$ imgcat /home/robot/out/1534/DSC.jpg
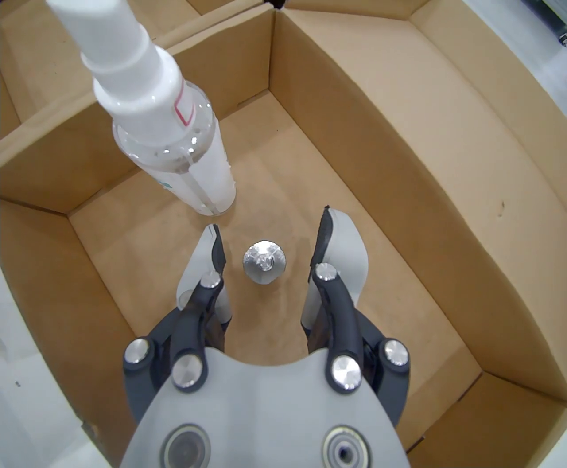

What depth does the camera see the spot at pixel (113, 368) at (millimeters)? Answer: 117 mm or so.
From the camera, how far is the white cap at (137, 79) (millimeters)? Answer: I'd say 54 mm.
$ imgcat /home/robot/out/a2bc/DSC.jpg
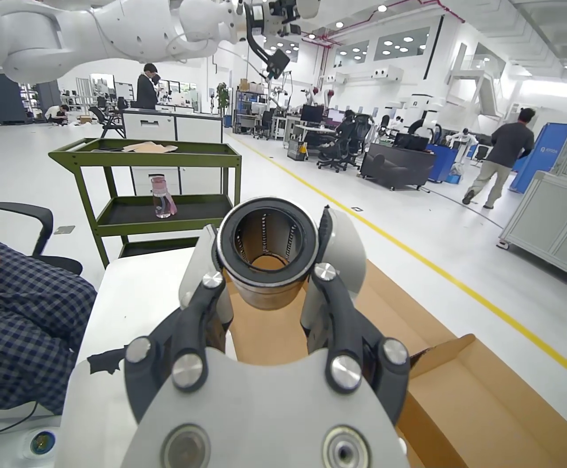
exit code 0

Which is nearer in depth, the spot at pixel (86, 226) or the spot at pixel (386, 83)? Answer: The spot at pixel (86, 226) is in front.
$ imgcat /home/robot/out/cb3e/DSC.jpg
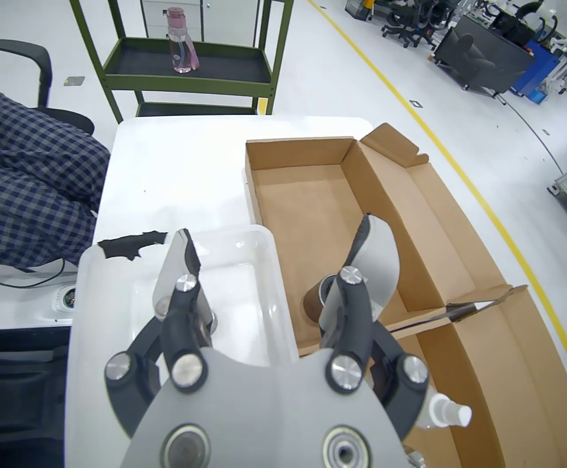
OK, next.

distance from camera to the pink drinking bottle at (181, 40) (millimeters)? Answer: 773 mm.
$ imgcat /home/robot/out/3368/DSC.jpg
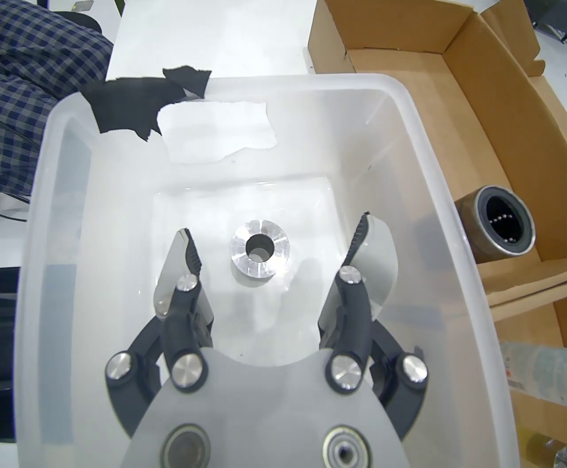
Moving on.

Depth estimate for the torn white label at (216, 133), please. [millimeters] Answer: It's about 138 mm away.
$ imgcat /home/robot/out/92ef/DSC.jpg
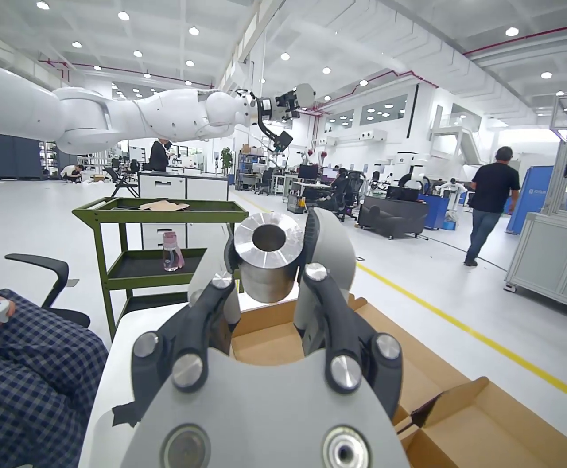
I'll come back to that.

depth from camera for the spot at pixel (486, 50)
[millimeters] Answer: About 2501 mm from the camera.
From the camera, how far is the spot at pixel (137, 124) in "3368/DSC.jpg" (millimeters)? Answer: 121 mm from the camera.
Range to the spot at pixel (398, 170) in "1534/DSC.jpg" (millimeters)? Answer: About 131 mm from the camera.
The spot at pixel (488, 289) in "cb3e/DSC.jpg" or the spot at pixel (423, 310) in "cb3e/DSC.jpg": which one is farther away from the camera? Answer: The spot at pixel (488, 289) in "cb3e/DSC.jpg" is further away.
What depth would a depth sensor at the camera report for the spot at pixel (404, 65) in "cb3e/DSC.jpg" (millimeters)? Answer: The spot at pixel (404, 65) in "cb3e/DSC.jpg" sits about 2280 mm away.
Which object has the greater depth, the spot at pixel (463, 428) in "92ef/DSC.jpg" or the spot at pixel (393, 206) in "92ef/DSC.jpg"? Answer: The spot at pixel (393, 206) in "92ef/DSC.jpg" is deeper.
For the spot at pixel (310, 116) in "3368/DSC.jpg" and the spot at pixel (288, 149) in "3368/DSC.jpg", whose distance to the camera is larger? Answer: the spot at pixel (288, 149) in "3368/DSC.jpg"
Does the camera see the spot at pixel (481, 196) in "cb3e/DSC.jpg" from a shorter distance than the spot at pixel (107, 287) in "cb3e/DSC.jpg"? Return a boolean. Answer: False
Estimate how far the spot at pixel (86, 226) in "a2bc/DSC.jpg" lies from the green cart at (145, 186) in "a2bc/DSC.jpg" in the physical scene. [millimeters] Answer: Estimated: 566 mm.
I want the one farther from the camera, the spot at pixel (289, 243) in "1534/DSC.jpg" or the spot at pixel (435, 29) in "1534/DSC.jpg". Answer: It's the spot at pixel (435, 29) in "1534/DSC.jpg".
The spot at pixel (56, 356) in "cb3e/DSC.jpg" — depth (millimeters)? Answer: Its depth is about 476 mm.
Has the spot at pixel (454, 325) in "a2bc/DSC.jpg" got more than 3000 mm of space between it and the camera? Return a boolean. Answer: False
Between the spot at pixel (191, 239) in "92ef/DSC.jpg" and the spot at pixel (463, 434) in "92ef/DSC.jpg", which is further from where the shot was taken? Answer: The spot at pixel (191, 239) in "92ef/DSC.jpg" is the more distant one.
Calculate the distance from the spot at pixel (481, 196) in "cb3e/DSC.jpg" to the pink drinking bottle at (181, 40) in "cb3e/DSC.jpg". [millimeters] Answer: They're about 1959 mm apart.
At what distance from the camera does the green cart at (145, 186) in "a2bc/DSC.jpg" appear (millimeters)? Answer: Somewhere near 1674 mm.
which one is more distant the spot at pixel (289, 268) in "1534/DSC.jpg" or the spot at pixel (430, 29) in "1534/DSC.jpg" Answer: I'd go with the spot at pixel (430, 29) in "1534/DSC.jpg".
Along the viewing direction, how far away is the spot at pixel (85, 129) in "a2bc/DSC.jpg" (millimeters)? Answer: Maybe 4212 mm.
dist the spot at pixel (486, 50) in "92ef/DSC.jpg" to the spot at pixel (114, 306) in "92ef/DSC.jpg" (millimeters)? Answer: That's roughly 4982 mm.
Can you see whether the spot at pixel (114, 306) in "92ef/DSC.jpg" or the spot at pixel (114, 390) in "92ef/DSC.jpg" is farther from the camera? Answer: the spot at pixel (114, 306) in "92ef/DSC.jpg"
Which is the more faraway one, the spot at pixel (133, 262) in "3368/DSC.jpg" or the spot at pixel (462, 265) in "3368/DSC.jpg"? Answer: The spot at pixel (133, 262) in "3368/DSC.jpg" is more distant.
